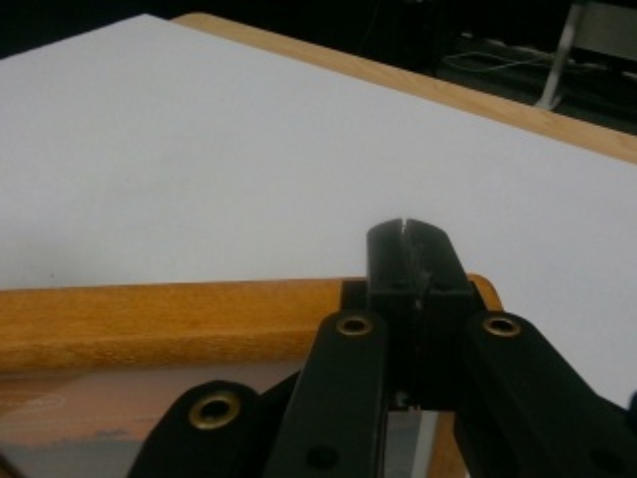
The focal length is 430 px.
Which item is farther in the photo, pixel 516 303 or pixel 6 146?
pixel 6 146

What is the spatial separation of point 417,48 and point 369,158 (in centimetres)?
155.2

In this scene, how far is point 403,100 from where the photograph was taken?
1.423 feet

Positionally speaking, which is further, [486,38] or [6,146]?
[486,38]

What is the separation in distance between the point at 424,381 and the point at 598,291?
23.0 centimetres

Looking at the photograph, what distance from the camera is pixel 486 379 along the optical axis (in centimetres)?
6.2

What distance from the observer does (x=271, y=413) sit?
6.3cm

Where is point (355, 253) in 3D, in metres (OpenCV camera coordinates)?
(0.025, 0.010, 0.288)

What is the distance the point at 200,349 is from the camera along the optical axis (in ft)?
0.331

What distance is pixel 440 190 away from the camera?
0.329 metres

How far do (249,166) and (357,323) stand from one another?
307mm

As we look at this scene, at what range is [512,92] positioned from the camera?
1.727 metres

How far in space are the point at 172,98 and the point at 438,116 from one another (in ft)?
0.883

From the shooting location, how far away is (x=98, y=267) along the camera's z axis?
29.4cm

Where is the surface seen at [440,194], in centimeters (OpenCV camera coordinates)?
(9.5, -3.5, 32.7)

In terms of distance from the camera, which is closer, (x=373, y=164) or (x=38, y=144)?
(x=373, y=164)

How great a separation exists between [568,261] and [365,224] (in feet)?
0.455

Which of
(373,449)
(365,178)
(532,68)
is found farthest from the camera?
(532,68)

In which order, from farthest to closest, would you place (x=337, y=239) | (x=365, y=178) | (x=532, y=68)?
1. (x=532, y=68)
2. (x=365, y=178)
3. (x=337, y=239)

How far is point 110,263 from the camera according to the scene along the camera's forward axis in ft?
0.973

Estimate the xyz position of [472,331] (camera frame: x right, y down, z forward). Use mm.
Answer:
(26, 15, 70)

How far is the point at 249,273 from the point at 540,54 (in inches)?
83.99

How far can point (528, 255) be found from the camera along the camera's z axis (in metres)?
0.277
